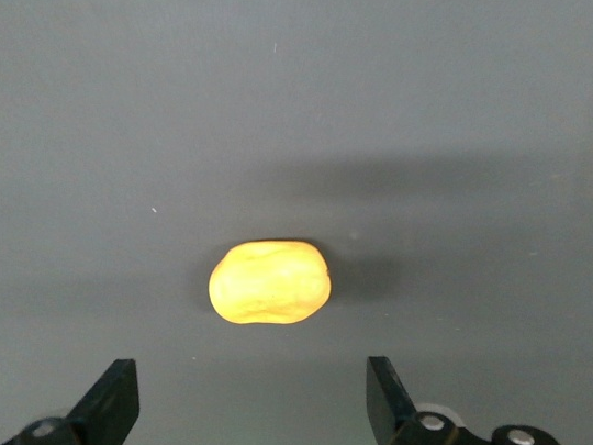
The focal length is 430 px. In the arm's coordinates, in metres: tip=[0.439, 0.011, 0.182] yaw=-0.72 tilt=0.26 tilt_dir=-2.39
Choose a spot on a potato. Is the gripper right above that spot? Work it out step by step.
Potato: pixel (269, 281)
Going straight down, the gripper lands at: (273, 225)
Gap right in the image ≈ -0.001 m
Gap up in the image ≈ -0.025 m
Image right, in the arm's axes = (cos(yaw), sin(yaw)) = (cos(-0.72), sin(-0.72)) = (0.752, -0.659)
Image up, in the arm's axes = (-sin(yaw), cos(yaw)) = (0.659, 0.752)
Move = gap right · image right + gap up · image up = -0.001 · (0.752, -0.659) + (-0.025) · (0.659, 0.752) = (-0.017, -0.018) m
New position = tip + move = (0.439, 0.011) + (-0.017, -0.018) = (0.422, -0.007) m
Length of the move = √((-0.017)² + (-0.018)²) = 0.025 m
Lined up (within 0.02 m)? 0.025 ≥ 0.02, so no
